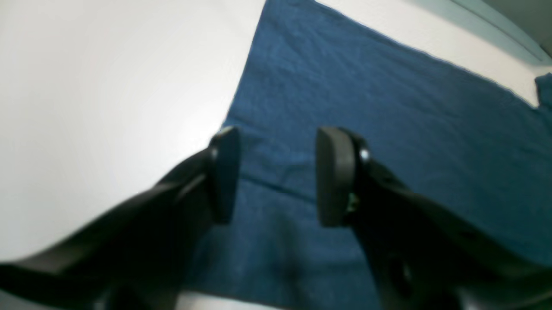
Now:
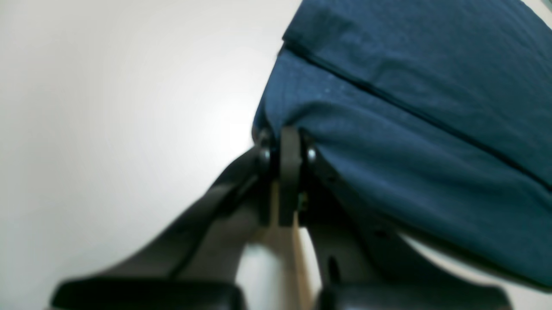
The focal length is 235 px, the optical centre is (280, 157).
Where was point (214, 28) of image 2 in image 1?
[152, 147]
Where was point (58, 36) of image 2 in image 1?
[16, 177]
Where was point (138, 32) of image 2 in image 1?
[85, 162]
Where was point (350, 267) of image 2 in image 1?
on the gripper
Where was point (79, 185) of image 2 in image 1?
out of view
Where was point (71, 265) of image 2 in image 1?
out of view
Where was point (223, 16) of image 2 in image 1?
[159, 134]
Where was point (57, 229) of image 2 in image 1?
out of view
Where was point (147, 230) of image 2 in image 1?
out of view
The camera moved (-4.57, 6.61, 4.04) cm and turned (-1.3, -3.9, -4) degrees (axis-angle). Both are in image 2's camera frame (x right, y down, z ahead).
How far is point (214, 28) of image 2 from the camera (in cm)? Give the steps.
Match in image 1: (152, 147)
Lens distortion: small
With the camera's turn undone = (152, 147) rotated by (1.3, 3.9, 4) degrees = (173, 134)
Parallax in y = 134 - 28 = 106 px
Pixels from centre = 134 - 157 = -23 px
Depth = (focal length * move down - pixels from centre * move ahead) / parallax = (235 * 6.61 - (-23) * 4.04) / 106 = (1553.35 - (-92.92)) / 106 = 1646.27 / 106 = 15.5 cm
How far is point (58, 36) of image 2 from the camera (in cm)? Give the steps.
Match in image 1: (16, 177)
Lens distortion: too large to triangulate
Depth: about 13.0 cm
